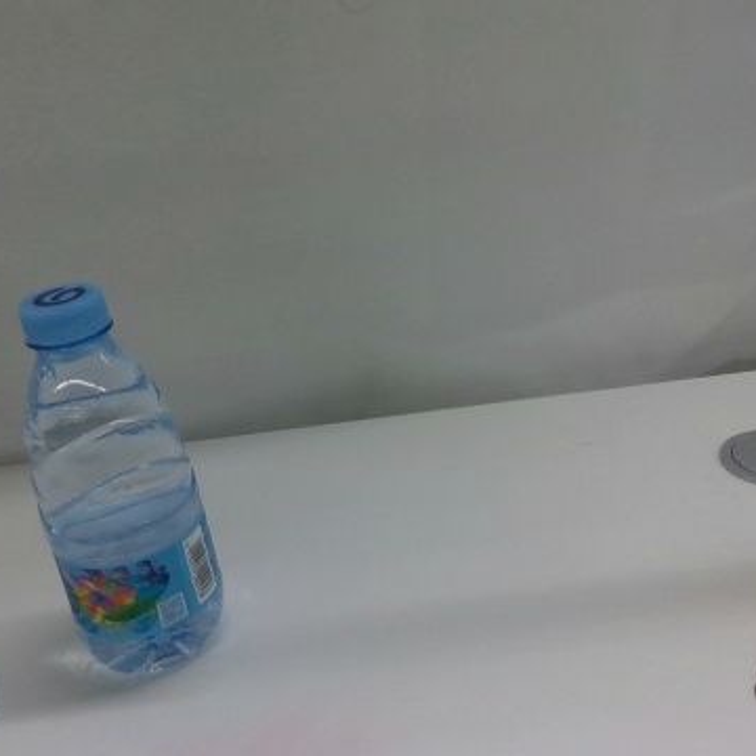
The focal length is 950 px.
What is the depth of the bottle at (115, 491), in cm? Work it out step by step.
Physical size ≈ 16.6 cm
Endpoints: (50, 291), (173, 666)
Size in the image = √((173 - 50)² + (666 - 291)²) = 395 px
Depth = focal length · physical size / size in the image = 950 · 16.6 / 395 = 39.9 cm
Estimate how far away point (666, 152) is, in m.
0.56
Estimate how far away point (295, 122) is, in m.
0.53
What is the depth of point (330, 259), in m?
0.57
